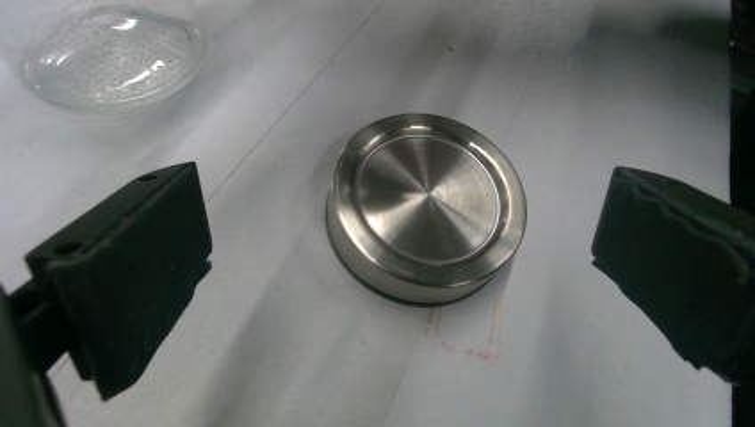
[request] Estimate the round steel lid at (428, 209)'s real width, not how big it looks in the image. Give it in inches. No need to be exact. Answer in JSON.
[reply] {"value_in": 3}
